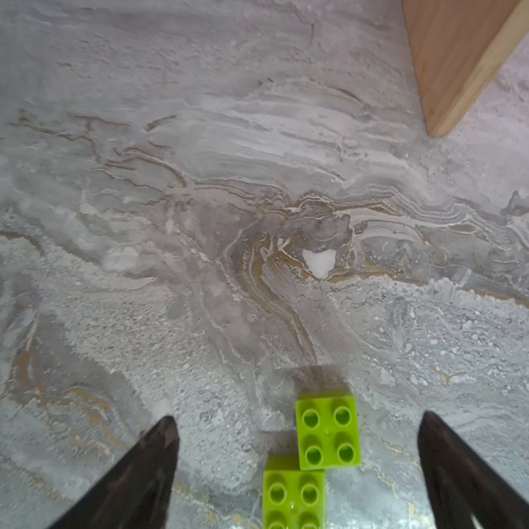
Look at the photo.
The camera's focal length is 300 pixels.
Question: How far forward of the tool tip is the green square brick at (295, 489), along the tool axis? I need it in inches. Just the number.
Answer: 0.9

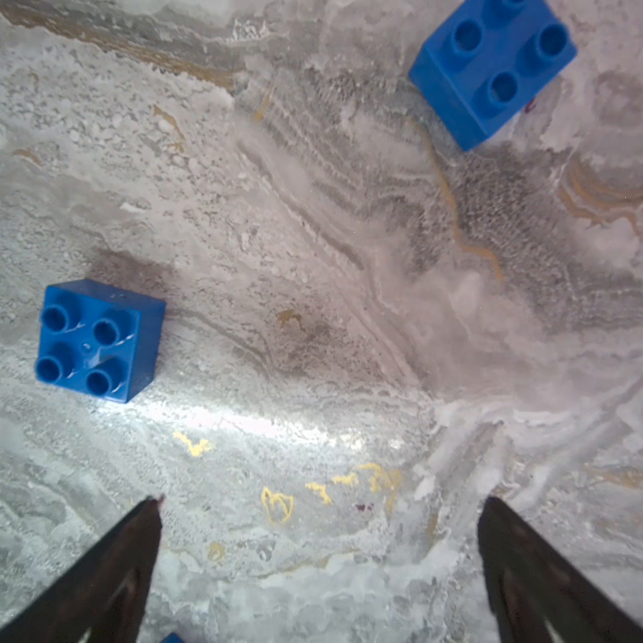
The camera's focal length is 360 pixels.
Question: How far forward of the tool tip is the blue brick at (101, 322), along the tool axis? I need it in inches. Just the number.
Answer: 1.6

